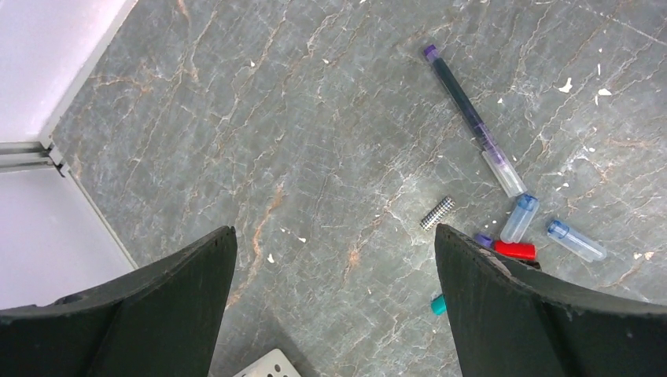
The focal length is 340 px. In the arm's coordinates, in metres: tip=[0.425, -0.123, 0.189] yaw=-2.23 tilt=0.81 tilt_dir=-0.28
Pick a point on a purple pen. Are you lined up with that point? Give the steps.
Purple pen: pixel (513, 184)
Going straight down, the gripper lands at: (405, 183)
Offset right in the image ≈ 0.087 m
Offset up in the image ≈ 0.003 m
Image right, in the arm's axes = (cos(yaw), sin(yaw)) = (cos(-2.23), sin(-2.23)) = (-0.612, -0.790)
Image up, in the arm's axes = (-sin(yaw), cos(yaw)) = (0.790, -0.612)
Move = offset right × image right + offset up × image up = 0.087 × (-0.612, -0.790) + 0.003 × (0.790, -0.612) = (-0.051, -0.071) m
New position = tip + move = (0.425, -0.123) + (-0.051, -0.071) = (0.374, -0.194) m
Length of the move = √((-0.051)² + (-0.071)²) = 0.087 m
Lined up (within 0.02 m)? 0.087 ≥ 0.02, so no
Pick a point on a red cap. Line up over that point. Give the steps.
Red cap: pixel (517, 249)
Going straight down, the gripper lands at: (405, 183)
Offset right in the image ≈ 0.095 m
Offset up in the image ≈ -0.051 m
Image right, in the arm's axes = (cos(yaw), sin(yaw)) = (cos(-2.23), sin(-2.23)) = (-0.612, -0.790)
Image up, in the arm's axes = (-sin(yaw), cos(yaw)) = (0.790, -0.612)
Move = offset right × image right + offset up × image up = 0.095 × (-0.612, -0.790) + (-0.051) × (0.790, -0.612) = (-0.098, -0.044) m
New position = tip + move = (0.425, -0.123) + (-0.098, -0.044) = (0.327, -0.167) m
Length of the move = √((-0.098)² + (-0.044)²) = 0.107 m
Lined up before the move (within 0.02 m)? 0.107 ≥ 0.02, so no
